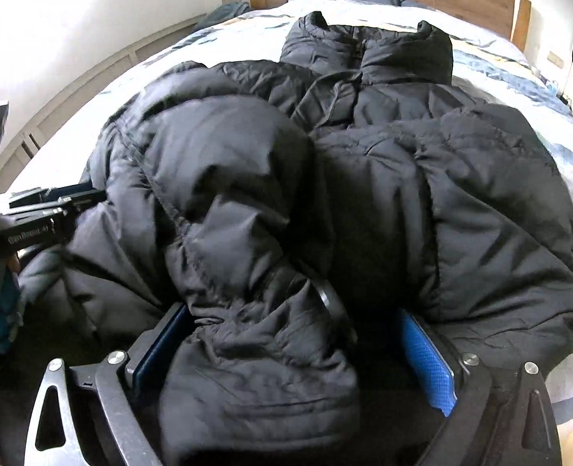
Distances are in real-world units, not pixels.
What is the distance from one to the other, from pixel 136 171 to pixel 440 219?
0.529ft

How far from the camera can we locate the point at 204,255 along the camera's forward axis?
0.293 feet

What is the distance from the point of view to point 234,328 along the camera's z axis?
8.0 cm

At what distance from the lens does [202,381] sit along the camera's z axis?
0.061 meters

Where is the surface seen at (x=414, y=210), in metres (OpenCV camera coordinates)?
(0.054, -0.010, 0.095)

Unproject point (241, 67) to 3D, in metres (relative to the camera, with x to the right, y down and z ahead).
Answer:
(-0.060, -0.216, 0.270)

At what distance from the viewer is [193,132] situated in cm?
10.3

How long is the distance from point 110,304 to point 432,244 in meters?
0.157

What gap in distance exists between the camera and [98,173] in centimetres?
17.5

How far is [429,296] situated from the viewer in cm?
9.8

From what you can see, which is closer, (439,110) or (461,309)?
(461,309)

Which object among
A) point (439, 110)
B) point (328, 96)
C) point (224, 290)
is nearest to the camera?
point (224, 290)

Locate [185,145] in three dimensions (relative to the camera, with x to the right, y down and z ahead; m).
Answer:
(-0.046, -0.040, 0.102)

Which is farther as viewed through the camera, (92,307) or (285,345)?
(92,307)

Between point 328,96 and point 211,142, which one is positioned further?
point 328,96

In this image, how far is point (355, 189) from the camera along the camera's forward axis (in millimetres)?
102

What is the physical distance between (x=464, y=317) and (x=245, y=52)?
696 millimetres

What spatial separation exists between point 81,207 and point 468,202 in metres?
0.267

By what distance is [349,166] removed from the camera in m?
0.104

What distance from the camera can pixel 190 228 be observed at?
0.097 meters

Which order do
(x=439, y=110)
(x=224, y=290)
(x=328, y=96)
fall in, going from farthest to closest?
(x=328, y=96) > (x=439, y=110) > (x=224, y=290)

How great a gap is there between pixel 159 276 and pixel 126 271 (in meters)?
0.021
